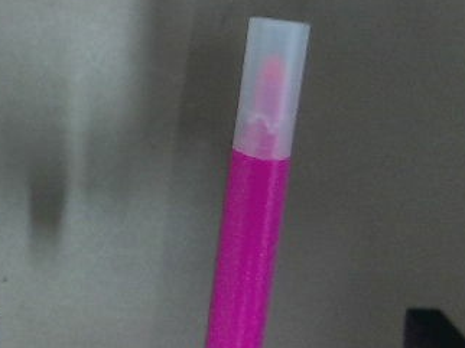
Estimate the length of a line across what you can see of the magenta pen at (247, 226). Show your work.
Physical size: about 1.6 cm
Edge pixels: (222, 223), (279, 231)
Size in pixels = sqrt((279 - 222)^2 + (231 - 223)^2) = 58 px
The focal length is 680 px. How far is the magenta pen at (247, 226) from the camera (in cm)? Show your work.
Distance from the camera = focal length * physical size / size in pixels = 680 * 1.6 / 58 = 18.8 cm
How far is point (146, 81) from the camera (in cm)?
18.5
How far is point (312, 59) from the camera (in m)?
0.18
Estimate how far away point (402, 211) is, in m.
0.19
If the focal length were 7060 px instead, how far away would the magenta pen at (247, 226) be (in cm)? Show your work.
Distance from the camera = focal length * physical size / size in pixels = 7060 * 1.6 / 58 = 194.8 cm
